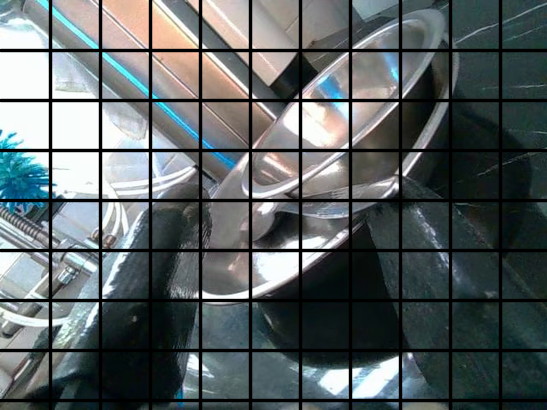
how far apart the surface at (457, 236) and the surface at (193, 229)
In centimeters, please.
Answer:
approx. 5.3 cm
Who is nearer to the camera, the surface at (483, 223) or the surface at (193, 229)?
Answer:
the surface at (193, 229)
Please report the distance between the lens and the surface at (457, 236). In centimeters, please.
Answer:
approx. 6.3 cm
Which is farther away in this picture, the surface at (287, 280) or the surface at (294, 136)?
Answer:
the surface at (294, 136)
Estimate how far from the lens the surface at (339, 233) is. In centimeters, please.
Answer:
approx. 12.0 cm
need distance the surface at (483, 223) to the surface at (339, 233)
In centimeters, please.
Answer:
approx. 5.1 cm
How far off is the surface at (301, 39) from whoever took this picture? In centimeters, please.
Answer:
approx. 56.1 cm
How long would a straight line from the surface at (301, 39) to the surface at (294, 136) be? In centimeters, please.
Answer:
approx. 40.9 cm
